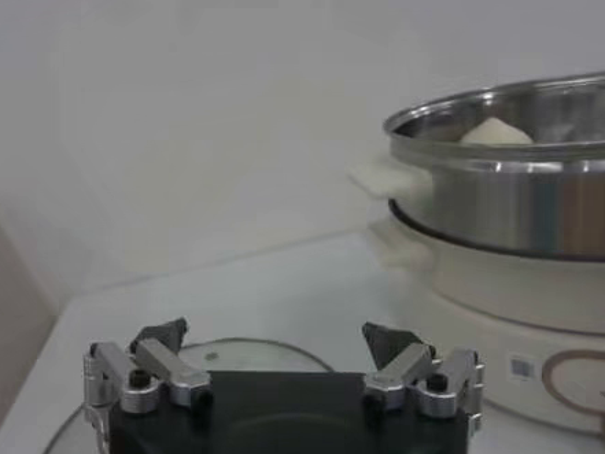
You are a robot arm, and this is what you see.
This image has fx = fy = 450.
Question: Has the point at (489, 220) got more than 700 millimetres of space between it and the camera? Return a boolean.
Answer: false

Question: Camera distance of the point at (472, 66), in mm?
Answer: around 688 millimetres

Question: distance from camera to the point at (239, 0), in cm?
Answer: around 59.1 centimetres

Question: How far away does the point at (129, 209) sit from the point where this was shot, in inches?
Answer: around 25.9 inches

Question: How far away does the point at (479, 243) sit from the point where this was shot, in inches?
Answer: around 13.1 inches

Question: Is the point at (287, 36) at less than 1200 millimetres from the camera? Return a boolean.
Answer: true

